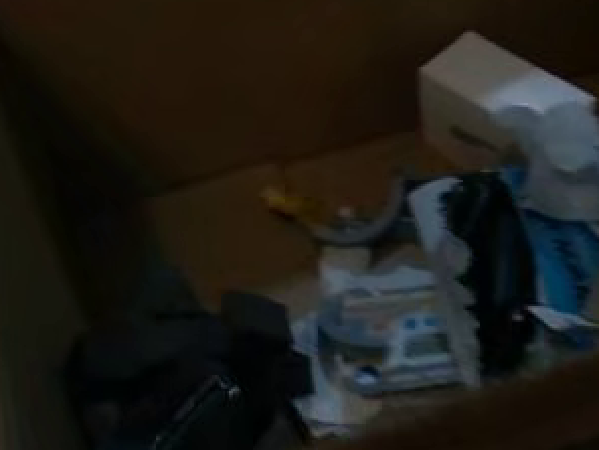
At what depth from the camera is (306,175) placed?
20.62 inches

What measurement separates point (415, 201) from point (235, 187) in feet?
0.455

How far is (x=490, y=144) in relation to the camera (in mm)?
461

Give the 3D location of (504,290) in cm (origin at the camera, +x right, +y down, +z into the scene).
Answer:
(9.3, 3.0, 36.5)

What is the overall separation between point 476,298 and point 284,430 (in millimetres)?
108

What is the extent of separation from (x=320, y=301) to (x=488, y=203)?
0.318ft

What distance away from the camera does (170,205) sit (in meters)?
0.509

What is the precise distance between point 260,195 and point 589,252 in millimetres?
206

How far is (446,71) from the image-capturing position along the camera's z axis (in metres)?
0.480

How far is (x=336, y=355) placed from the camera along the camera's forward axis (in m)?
0.398

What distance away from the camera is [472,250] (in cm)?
38.3

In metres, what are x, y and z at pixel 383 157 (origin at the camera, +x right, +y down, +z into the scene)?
(0.054, -0.043, 0.528)

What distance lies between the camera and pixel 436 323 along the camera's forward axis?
1.268 ft

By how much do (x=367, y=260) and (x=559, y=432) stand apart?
0.688 feet

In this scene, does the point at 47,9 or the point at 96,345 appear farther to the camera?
the point at 47,9

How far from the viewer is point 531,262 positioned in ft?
1.236

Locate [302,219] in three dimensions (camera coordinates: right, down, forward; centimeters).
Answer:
(0.3, -0.3, 48.4)

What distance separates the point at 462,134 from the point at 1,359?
31.7 centimetres

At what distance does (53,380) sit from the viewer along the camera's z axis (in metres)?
0.294
